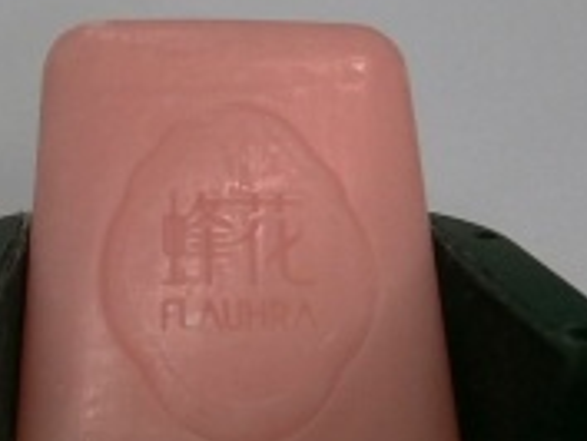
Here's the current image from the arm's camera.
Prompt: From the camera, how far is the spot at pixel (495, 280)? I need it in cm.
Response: 8.4 cm

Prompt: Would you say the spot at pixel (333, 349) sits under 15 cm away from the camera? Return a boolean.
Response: True

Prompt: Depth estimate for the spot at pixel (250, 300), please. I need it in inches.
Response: 3.1 in

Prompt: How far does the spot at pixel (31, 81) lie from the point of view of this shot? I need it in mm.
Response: 206 mm

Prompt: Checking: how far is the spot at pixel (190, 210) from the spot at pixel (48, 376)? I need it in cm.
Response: 2.4 cm

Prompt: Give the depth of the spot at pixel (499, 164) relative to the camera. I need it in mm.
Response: 232 mm

